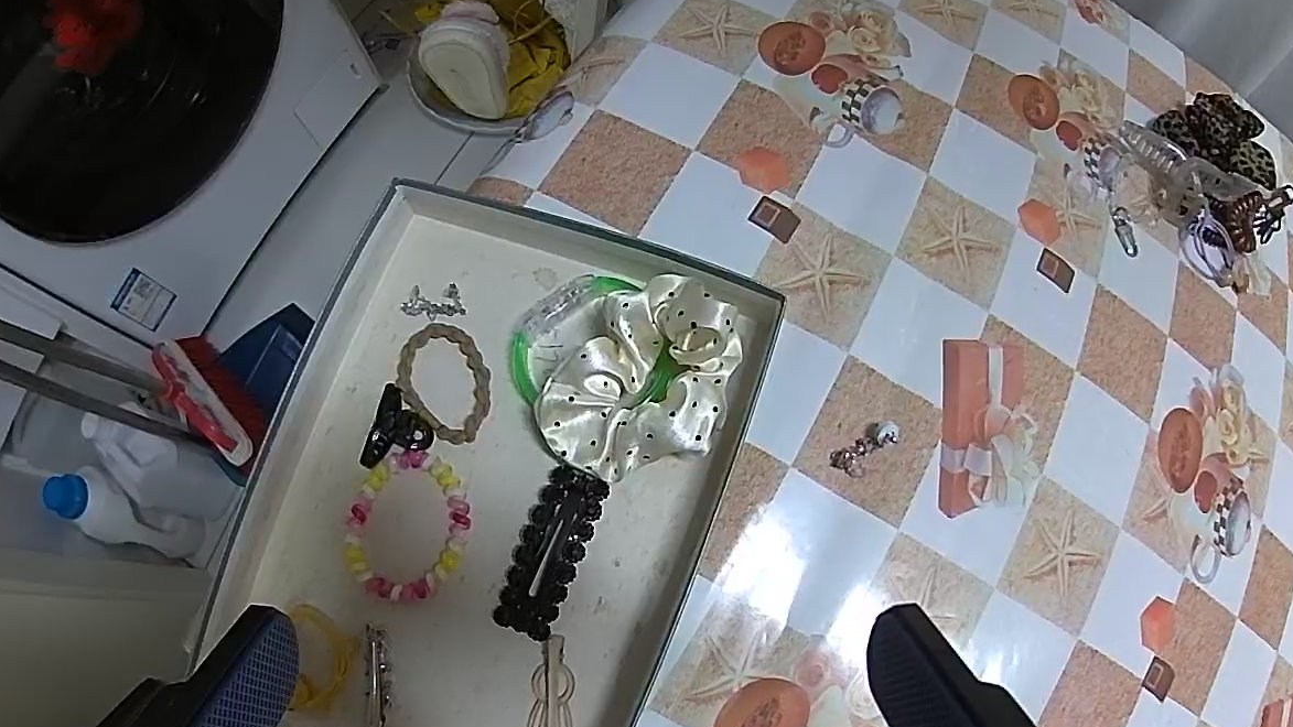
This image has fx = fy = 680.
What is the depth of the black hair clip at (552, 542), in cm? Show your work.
True size ≈ 8.1 cm
Opposite edges: (514, 631), (584, 471)
Apparent size = √((584 - 514)² + (631 - 471)²) = 175 px
Depth = focal length · true size / apparent size = 680 · 8.1 / 175 = 31.5 cm
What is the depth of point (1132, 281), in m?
0.31
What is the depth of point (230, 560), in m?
0.30
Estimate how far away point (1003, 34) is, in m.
0.36
